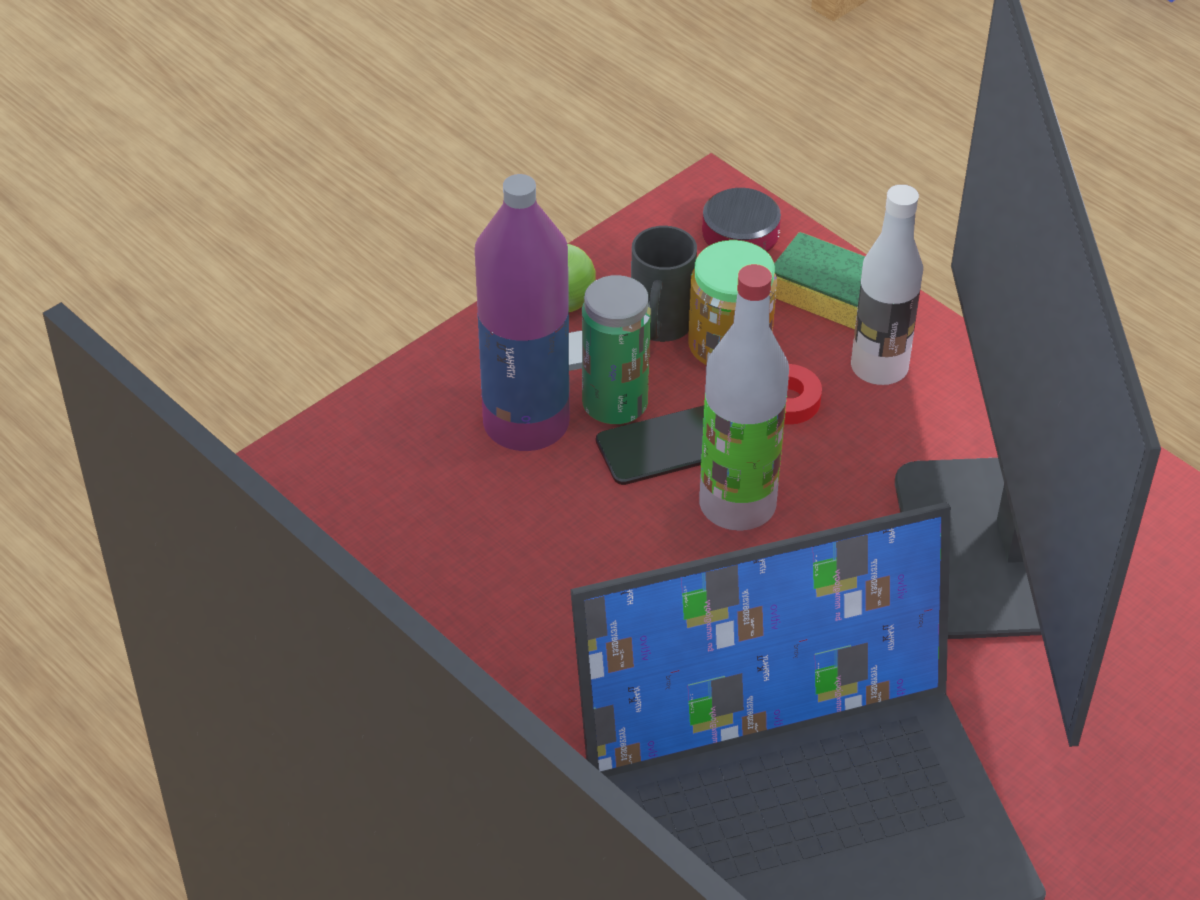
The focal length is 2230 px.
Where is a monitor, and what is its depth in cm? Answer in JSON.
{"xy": [1038, 393], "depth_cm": 193.2}
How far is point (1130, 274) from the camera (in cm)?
372.3
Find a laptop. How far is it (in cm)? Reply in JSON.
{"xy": [800, 717], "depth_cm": 198.2}
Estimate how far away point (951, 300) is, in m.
3.678
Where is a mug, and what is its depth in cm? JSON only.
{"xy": [665, 278], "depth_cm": 227.4}
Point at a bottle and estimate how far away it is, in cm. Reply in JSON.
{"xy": [523, 322], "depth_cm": 210.2}
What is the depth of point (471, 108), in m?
4.014
